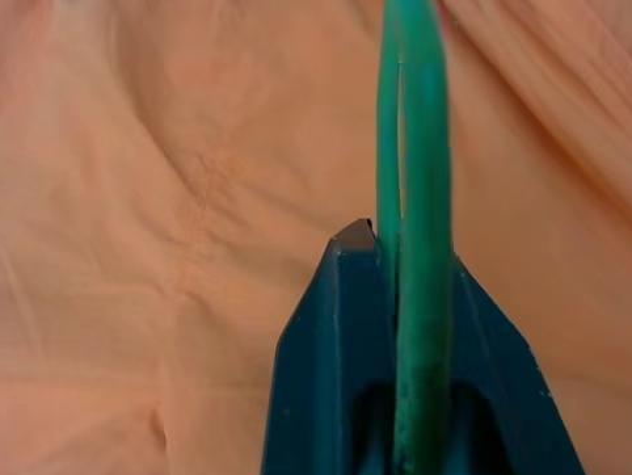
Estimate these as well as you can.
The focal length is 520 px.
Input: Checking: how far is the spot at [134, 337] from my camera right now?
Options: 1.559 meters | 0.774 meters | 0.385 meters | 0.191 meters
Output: 0.191 meters
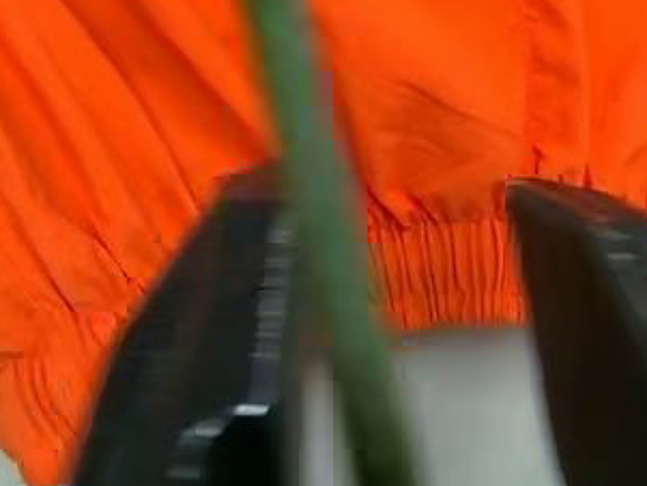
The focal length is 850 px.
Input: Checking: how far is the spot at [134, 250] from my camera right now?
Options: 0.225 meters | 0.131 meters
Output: 0.131 meters
